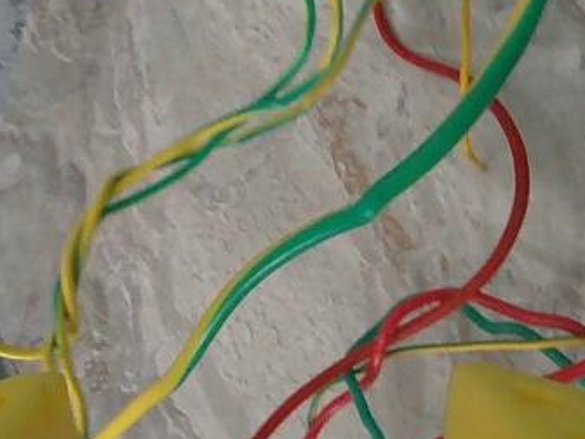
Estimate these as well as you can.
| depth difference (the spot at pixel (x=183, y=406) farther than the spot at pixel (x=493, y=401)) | 188 millimetres |
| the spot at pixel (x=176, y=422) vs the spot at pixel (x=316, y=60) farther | The spot at pixel (x=176, y=422) |
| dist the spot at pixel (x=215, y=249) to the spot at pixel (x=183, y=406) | 62 millimetres |
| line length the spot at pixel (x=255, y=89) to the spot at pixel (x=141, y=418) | 145 millimetres |
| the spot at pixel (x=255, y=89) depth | 260 millimetres |
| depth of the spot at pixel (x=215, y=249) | 267 millimetres |
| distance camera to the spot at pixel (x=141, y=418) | 292 millimetres |
